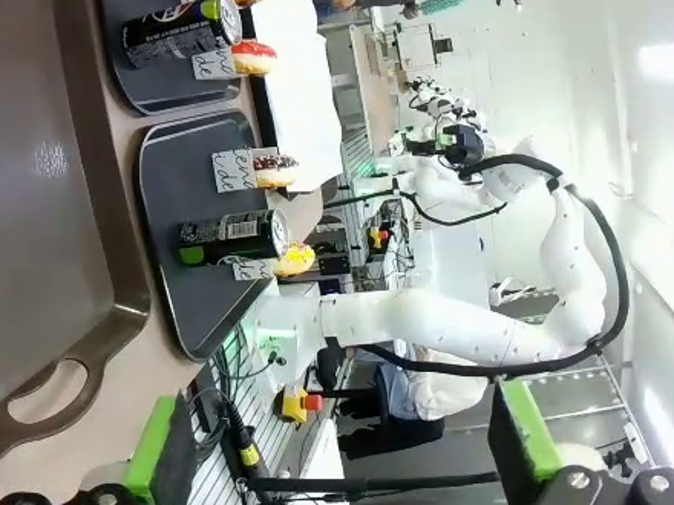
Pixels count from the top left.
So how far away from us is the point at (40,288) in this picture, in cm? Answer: Maybe 39.9 cm.
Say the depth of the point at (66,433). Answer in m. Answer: Depth: 0.412 m.
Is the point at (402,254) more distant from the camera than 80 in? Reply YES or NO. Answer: YES.
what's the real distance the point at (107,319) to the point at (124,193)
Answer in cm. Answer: ~11.8 cm
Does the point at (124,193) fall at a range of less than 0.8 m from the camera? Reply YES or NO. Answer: YES.
